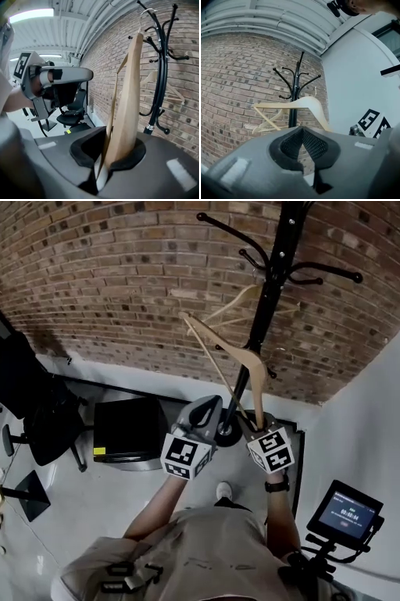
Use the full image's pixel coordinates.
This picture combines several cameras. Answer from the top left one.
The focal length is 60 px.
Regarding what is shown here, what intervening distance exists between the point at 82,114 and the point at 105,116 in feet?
1.620

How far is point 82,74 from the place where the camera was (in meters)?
0.114

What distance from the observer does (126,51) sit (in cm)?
51.3

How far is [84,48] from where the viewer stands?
1763mm

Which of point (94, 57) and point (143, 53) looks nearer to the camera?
point (143, 53)

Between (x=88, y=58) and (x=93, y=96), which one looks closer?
(x=93, y=96)

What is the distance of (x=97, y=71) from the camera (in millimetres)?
1240

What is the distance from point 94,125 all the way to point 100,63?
1658mm

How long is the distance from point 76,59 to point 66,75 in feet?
13.083

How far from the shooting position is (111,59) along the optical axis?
0.770 m

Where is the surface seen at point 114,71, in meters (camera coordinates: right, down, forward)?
(0.196, -0.400, 0.756)

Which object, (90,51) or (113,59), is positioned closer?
(113,59)

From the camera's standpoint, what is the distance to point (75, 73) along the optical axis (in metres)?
0.108

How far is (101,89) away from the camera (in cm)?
113.4

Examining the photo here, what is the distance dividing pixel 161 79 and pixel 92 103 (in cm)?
160.9

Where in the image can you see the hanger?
(130, 97)

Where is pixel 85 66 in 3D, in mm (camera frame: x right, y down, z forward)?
(-603, -1359, 2239)

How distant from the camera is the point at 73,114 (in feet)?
3.942
